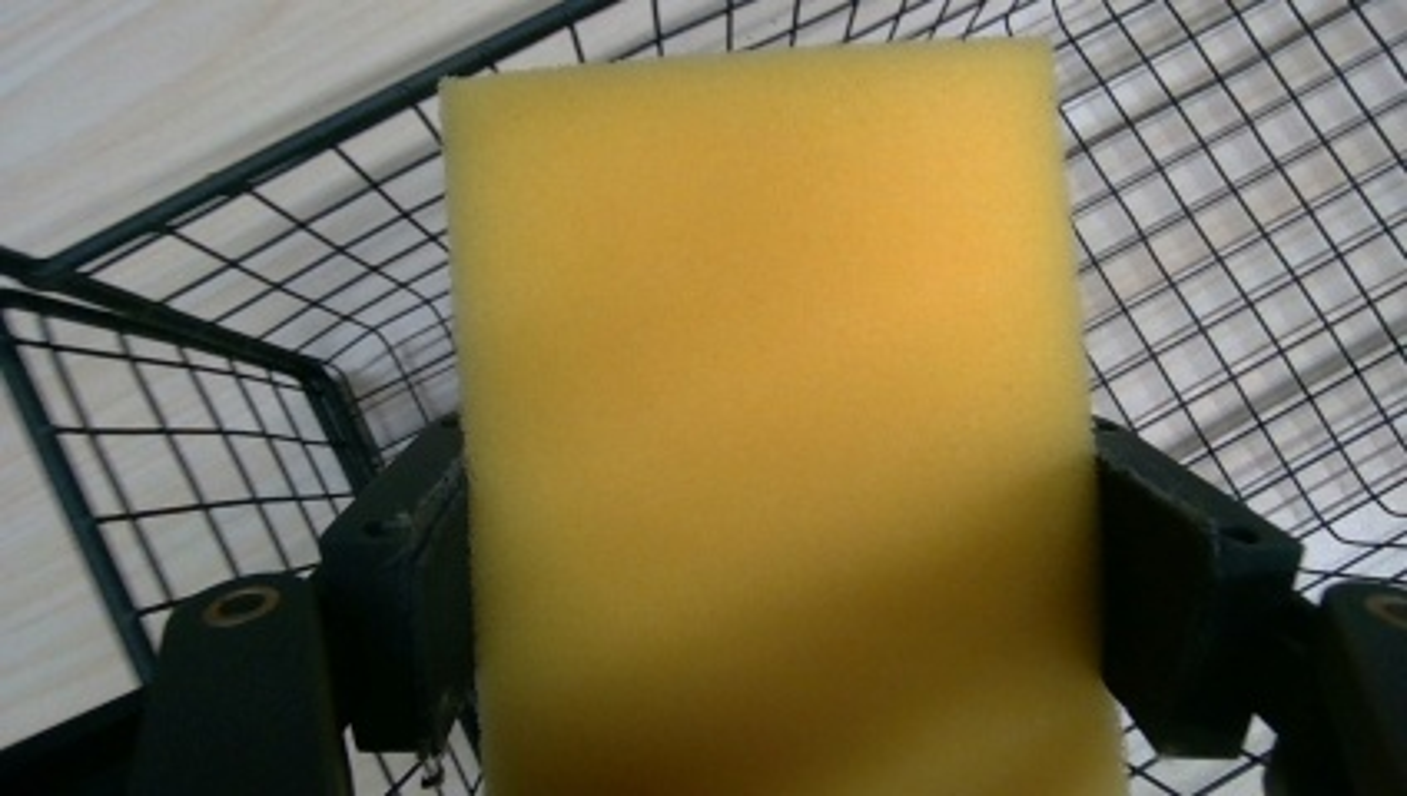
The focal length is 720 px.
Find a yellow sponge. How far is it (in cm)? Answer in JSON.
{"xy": [768, 316], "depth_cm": 7.6}
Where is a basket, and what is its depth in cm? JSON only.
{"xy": [227, 349], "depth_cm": 13.6}
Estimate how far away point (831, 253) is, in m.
0.08
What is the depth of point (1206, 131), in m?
0.17
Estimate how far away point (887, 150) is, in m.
0.08
